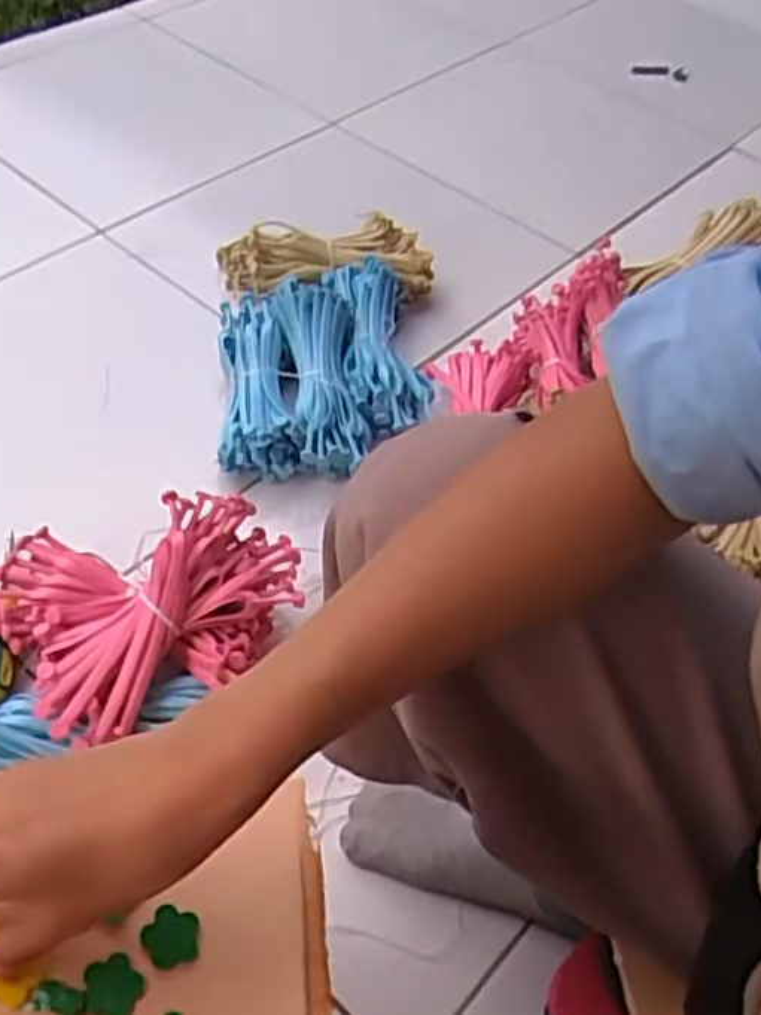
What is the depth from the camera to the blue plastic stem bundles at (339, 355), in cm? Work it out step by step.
Edges: (332, 268), (331, 478)
True span across the view ≈ 20.1 cm
Apparent span = sqrt((332 - 331)^2 + (478 - 268)^2) = 210 px
Focal length ≈ 940 px
Depth = focal length * true span / apparent span = 940 * 20.1 / 210 = 90.0 cm
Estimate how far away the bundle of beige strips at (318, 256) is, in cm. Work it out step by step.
Edges: (216, 252), (433, 257)
True span across the view ≈ 23.4 cm
Apparent span = sqrt((433 - 216)^2 + (257 - 252)^2) = 217 px
Depth = focal length * true span / apparent span = 940 * 23.4 / 217 = 101.4 cm
